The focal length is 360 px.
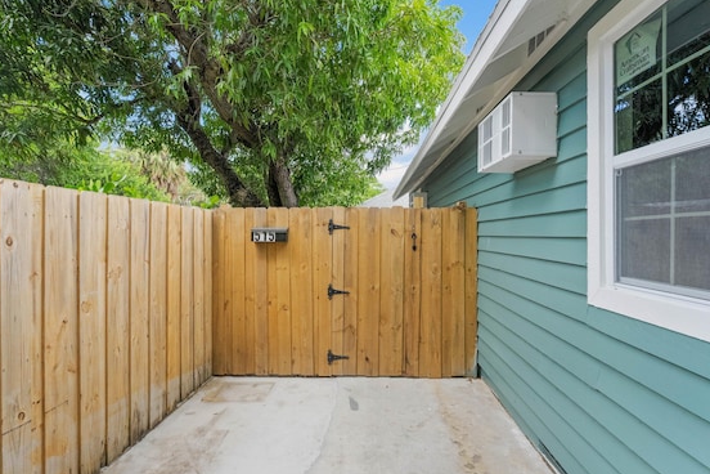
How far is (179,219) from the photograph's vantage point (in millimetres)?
2971

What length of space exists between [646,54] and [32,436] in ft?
10.3

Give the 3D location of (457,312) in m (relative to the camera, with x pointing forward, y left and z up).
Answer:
(3.44, -1.00, -0.74)

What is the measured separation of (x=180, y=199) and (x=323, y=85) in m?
17.0

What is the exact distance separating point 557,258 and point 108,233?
2.66 m

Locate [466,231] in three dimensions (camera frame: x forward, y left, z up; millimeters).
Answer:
(3459, -1090, 52)

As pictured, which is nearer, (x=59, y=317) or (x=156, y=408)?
(x=59, y=317)

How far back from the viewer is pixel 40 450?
5.51ft

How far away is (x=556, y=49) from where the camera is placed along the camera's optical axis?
2041 mm

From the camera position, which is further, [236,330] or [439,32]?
[439,32]

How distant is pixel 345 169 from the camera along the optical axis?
7.95 meters

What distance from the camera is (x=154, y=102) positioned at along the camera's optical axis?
5223mm

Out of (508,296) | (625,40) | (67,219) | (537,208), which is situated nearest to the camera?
(625,40)

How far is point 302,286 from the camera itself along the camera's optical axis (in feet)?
11.5

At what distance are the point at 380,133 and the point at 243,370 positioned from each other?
434cm

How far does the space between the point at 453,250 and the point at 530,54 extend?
1.77 metres

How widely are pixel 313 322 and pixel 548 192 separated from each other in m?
2.35

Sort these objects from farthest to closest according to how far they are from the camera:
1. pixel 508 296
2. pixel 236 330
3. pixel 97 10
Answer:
pixel 97 10 > pixel 236 330 > pixel 508 296

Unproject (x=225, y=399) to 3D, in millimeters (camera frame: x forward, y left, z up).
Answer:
(2993, 1093, -1383)

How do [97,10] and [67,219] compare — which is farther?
[97,10]

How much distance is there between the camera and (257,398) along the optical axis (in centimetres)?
302

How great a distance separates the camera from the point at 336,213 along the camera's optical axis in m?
3.48

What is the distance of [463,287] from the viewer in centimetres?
344
